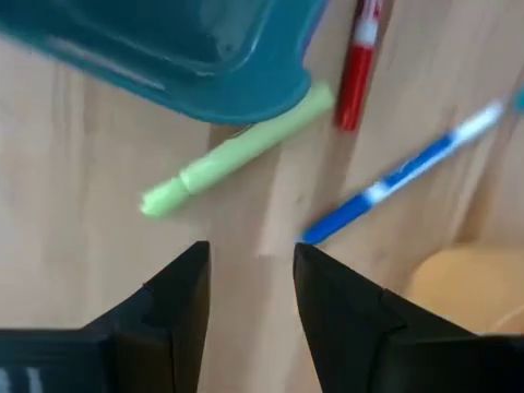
How far are the pincers' tips from the teal bin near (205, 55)? No need to be exact. The separation between the fingertips and the teal bin measures 5 in.
If the jaws kept going straight ahead, would they pass within 1 in of the green marker? Yes or no? yes
How much further along its pointing direction must the tool tip go to reach the level of the green marker? No need to be exact. For the fingertips to be even with the green marker, the arm must advance 4 in.
